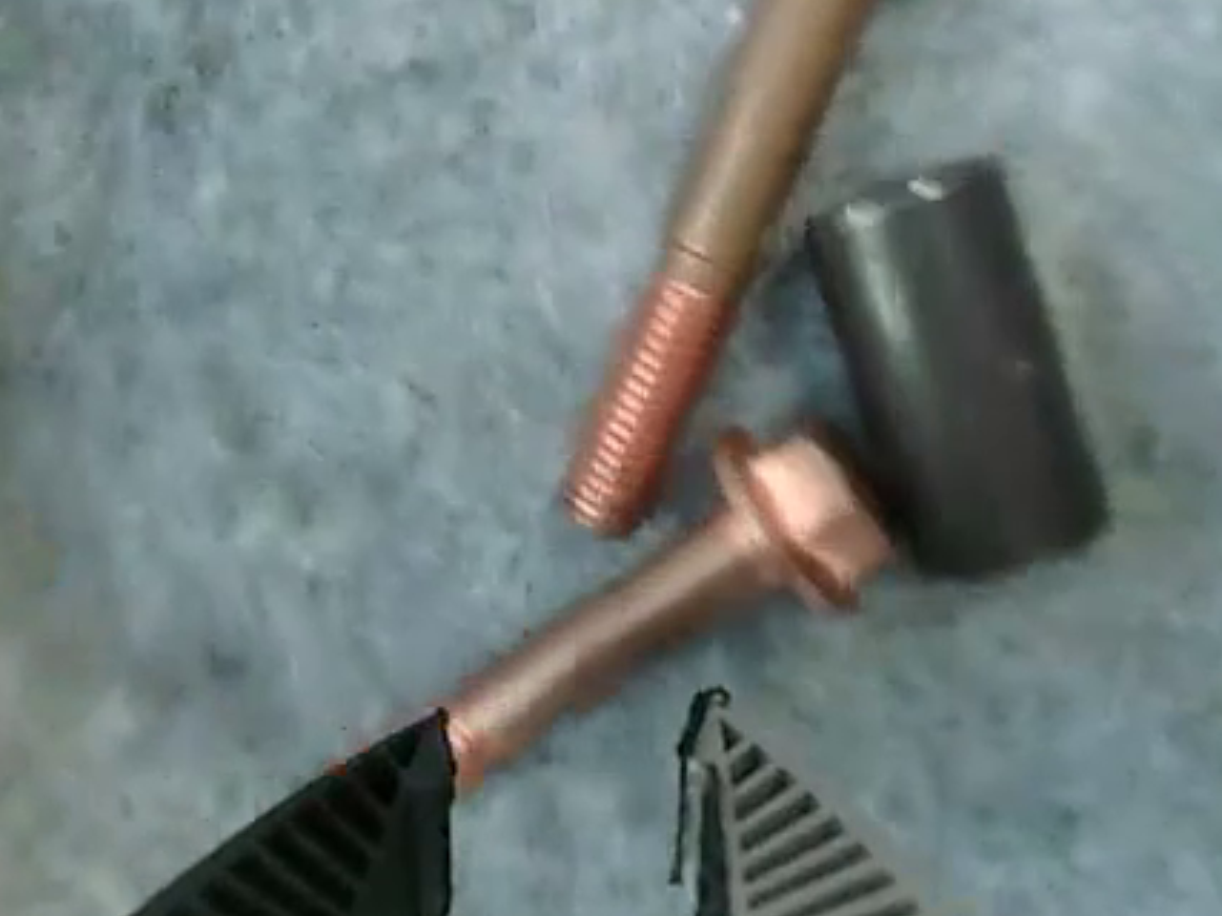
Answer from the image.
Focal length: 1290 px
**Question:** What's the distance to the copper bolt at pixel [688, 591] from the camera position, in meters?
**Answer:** 0.127 meters

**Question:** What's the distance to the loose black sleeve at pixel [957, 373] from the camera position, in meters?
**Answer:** 0.111 meters

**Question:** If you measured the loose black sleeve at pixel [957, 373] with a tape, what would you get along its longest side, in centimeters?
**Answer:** 3.5 centimeters

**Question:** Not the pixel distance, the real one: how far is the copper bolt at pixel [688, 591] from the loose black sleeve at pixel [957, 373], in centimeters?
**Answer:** 3.3 centimeters

